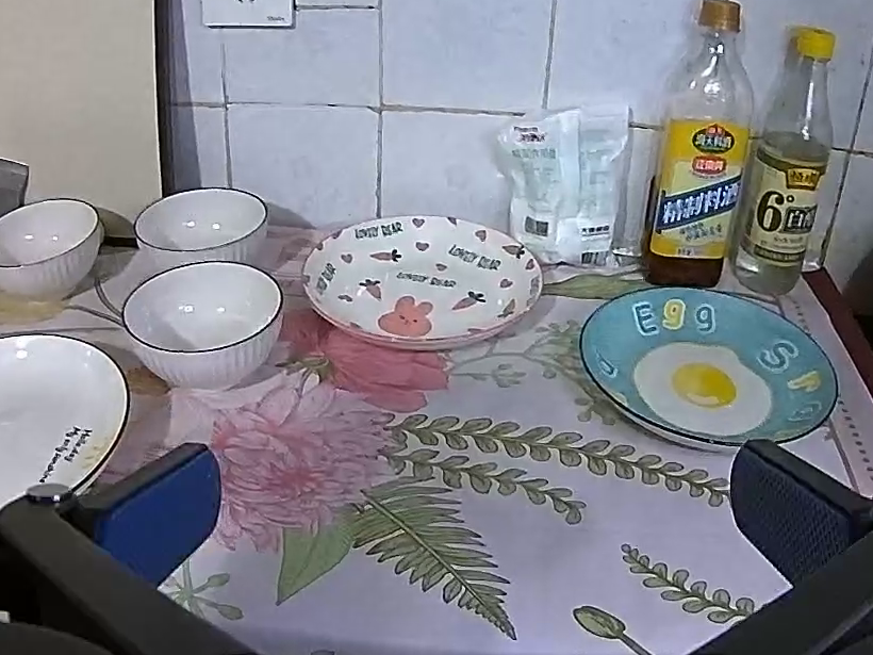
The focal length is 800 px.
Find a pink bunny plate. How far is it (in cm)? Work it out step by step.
Location: (423, 284)
Opposite edges: (303, 282), (543, 282)
Apparent size = 543 - 303 = 240 px
Actual size: about 20.0 cm
Distance = focal length * actual size / apparent size = 800 * 20.0 / 240 = 66.7 cm
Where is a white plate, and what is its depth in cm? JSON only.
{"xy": [2, 428], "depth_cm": 49.7}
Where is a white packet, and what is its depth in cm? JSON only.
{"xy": [572, 183], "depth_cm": 70.0}
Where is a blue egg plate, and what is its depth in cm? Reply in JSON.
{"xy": [707, 370], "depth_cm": 60.7}
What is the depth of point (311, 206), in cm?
77.2
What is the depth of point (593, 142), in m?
0.696
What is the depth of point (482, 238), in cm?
72.6
